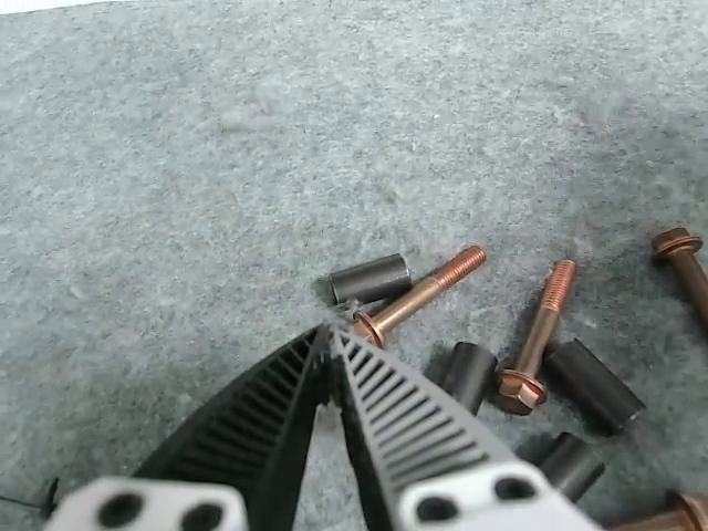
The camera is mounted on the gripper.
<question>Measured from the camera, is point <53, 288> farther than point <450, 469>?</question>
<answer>Yes</answer>
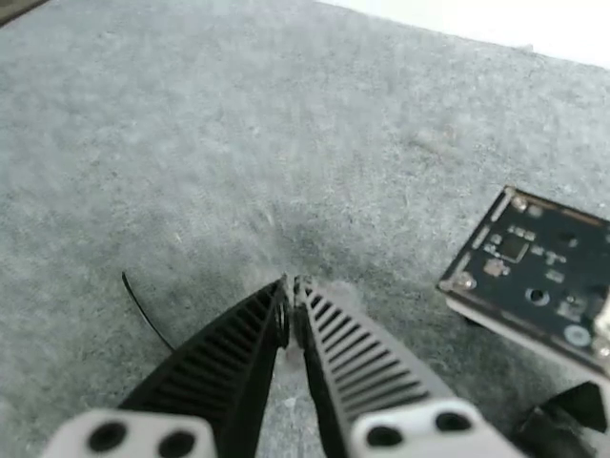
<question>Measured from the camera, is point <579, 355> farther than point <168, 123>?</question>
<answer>No</answer>
